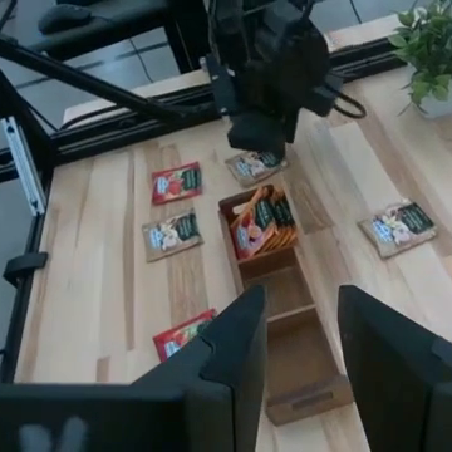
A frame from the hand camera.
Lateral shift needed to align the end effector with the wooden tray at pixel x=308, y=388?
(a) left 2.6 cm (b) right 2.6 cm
b

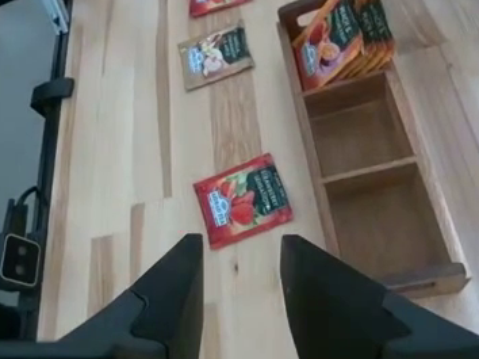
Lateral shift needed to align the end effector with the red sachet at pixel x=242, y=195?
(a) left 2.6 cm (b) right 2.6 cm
b

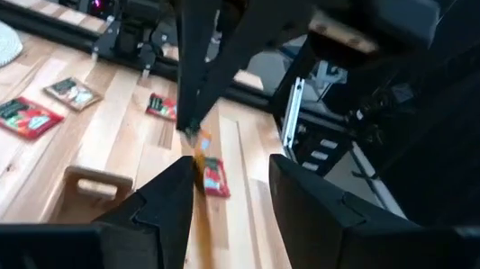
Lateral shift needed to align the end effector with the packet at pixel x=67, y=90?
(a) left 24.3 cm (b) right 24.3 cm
a

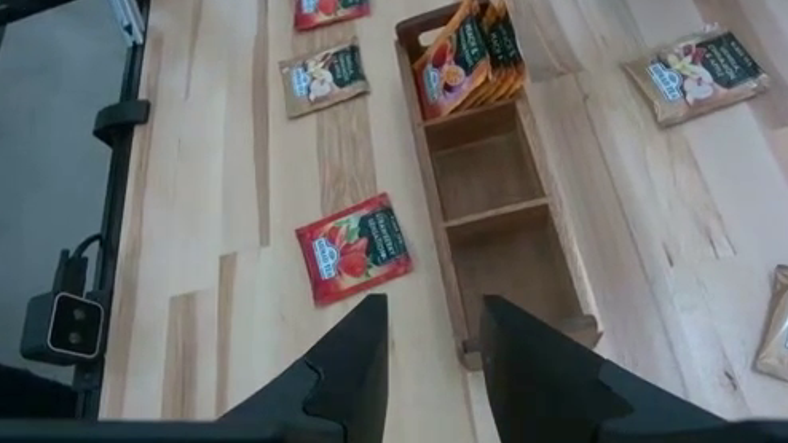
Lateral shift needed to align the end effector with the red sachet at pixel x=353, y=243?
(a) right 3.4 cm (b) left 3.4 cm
b

